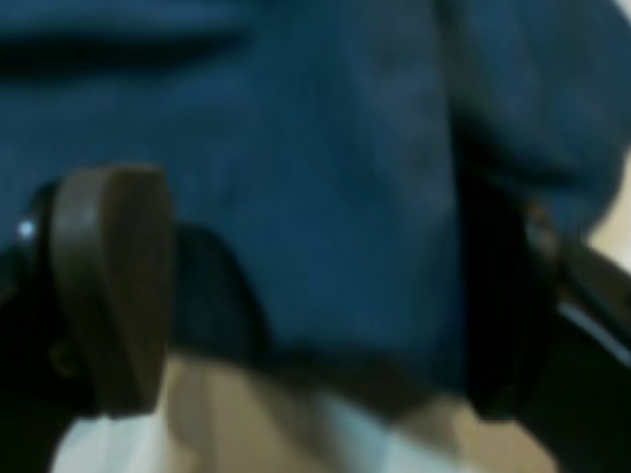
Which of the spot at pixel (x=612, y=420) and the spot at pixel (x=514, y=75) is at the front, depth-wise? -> the spot at pixel (x=612, y=420)
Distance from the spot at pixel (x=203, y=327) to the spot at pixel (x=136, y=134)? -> 4 centimetres
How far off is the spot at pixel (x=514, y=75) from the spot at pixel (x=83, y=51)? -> 9 centimetres
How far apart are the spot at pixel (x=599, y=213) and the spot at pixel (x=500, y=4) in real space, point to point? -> 5 centimetres
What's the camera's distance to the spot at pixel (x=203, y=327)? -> 11 centimetres
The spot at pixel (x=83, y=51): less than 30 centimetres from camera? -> yes
